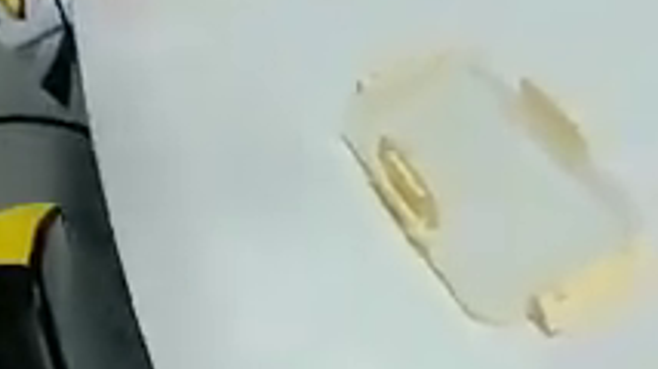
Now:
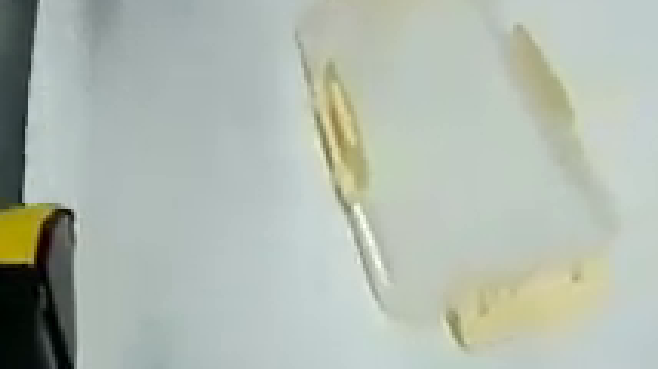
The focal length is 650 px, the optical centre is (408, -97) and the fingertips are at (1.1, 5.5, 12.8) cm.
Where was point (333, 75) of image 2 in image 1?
[388, 147]
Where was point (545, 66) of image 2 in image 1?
[555, 109]
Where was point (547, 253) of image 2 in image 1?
[594, 252]
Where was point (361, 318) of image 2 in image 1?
[456, 328]
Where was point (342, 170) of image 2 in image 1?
[412, 220]
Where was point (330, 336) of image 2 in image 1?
[438, 350]
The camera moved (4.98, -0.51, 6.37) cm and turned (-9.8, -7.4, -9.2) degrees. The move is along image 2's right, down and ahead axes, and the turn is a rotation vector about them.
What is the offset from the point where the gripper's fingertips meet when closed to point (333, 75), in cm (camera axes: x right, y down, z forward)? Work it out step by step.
Match in image 1: (388, 147)
Lens distortion: small
Without the rotation = (388, 147) rotated by (9.8, 7.4, 9.2) degrees = (443, 28)
Shift in x = 443 - 333 = 110 px
Pixels from centre = 443 - 408 = 35 px
Depth = (focal length · move right - pixels from centre · move ahead) / shift = (650 · 4.98 - 35 · 6.37) / 110 = (3237 - 222.95) / 110 = 3014.05 / 110 = 27.4 cm
Right of the camera ≈ -3.3 cm
Down from the camera ≈ 7.5 cm
Offset = (right, down, depth) - fingertips = (-3.3, 7.5, 27.4) - (1.1, 5.5, 12.8) = (-4.4, 2.0, 14.6) cm
Between the fingers? no
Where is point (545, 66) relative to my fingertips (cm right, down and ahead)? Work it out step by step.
Match in image 1: (555, 109)
Lens distortion: noticeable, but triangulation still works here
Without the rotation = (555, 109) rotated by (9.8, 7.4, 9.2) degrees = (612, 24)
Shift in x = 612 - 545 = 67 px
Pixels from centre = 612 - 408 = 204 px
Depth = (focal length · move right - pixels from centre · move ahead) / shift = (650 · 4.98 - 204 · 6.37) / 67 = (3237 - 1299.48) / 67 = 1937.52 / 67 = 28.9 cm
Right of the camera ≈ 6.4 cm
Down from the camera ≈ 7.5 cm
Offset = (right, down, depth) - fingertips = (6.4, 7.5, 28.9) - (1.1, 5.5, 12.8) = (5.3, 2.0, 16.1) cm
Between the fingers? no
